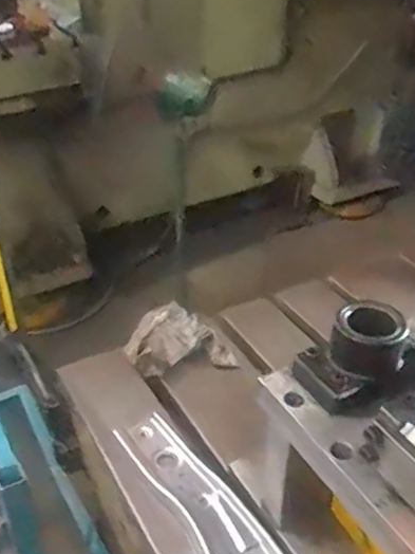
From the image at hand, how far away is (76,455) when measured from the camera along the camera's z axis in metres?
1.010

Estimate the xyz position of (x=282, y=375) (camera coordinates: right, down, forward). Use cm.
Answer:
(7.9, 10.5, 65.9)

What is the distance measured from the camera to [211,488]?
805 mm

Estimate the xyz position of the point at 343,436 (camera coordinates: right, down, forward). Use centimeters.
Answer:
(13.2, 15.5, 60.4)

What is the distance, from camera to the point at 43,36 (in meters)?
2.464

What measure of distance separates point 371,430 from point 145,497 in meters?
0.366

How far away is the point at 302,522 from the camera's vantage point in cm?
71.8

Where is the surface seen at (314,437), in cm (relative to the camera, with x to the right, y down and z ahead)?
(10.4, 15.7, 60.8)

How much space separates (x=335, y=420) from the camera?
2.026ft

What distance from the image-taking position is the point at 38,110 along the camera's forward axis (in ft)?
8.889

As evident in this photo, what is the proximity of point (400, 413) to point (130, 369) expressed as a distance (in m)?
0.519

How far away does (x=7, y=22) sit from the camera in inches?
101.48

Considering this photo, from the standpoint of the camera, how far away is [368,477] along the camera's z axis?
22.05 inches

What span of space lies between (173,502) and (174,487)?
3.1 cm

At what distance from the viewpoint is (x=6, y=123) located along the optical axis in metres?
2.623
